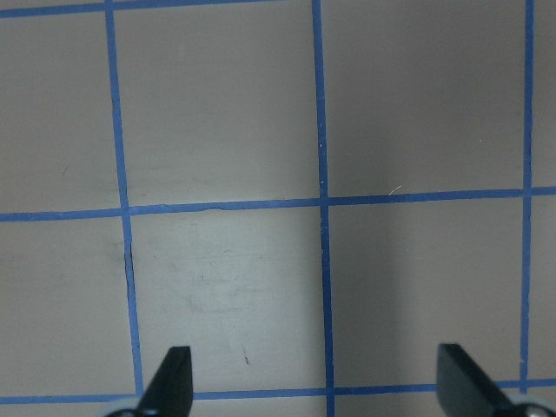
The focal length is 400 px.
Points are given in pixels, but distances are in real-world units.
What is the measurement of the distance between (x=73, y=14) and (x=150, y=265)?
309 mm

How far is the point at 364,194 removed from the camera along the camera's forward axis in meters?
0.480

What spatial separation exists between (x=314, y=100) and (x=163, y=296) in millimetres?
301

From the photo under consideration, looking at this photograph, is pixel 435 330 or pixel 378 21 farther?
pixel 435 330

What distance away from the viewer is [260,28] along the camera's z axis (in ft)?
1.524

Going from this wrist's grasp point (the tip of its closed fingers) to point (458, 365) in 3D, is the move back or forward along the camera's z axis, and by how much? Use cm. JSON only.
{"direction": "back", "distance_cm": 3.2}

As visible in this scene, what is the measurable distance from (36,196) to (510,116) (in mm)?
574

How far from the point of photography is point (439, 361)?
14.3 centimetres

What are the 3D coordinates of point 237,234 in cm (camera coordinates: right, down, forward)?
(-5.4, 3.2, 48.8)

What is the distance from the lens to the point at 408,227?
483 millimetres

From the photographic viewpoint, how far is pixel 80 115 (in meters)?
0.477

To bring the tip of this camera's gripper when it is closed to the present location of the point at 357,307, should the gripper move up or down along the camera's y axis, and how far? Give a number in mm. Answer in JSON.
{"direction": "down", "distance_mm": 64}

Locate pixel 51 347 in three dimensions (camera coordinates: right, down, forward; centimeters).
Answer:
(-29.0, 17.6, 50.5)

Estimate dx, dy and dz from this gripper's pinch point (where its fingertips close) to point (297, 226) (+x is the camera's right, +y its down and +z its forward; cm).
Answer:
(0.7, -3.6, 32.5)

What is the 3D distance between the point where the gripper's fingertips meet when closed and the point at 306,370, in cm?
37.2

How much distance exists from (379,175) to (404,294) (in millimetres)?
150

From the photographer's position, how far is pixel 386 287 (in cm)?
49.0

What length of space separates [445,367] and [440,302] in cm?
38.4

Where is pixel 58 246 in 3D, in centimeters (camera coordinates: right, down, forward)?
(-27.4, 4.7, 49.3)

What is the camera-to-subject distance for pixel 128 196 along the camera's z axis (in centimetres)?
48.6

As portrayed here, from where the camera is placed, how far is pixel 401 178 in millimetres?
478

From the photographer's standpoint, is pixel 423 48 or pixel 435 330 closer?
pixel 423 48

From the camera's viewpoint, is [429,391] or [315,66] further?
[429,391]

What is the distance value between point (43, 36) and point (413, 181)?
1.536ft

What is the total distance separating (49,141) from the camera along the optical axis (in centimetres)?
48.1
